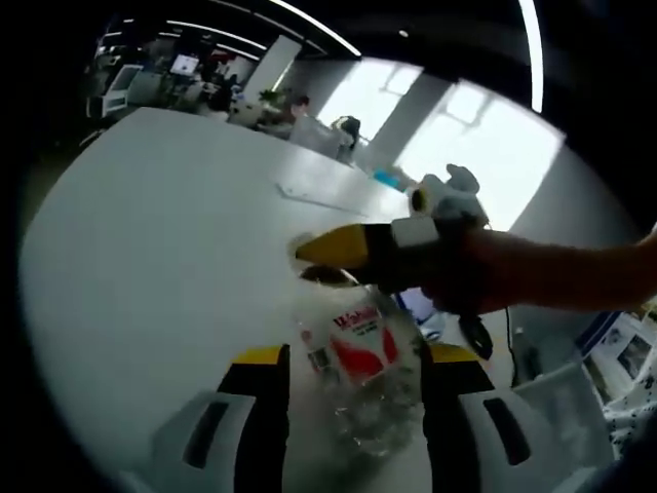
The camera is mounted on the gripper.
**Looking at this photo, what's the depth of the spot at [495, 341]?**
About 43.2 cm

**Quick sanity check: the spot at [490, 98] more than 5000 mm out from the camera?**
No

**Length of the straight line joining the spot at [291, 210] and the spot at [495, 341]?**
About 56.5 cm

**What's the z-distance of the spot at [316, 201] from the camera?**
About 46.8 cm

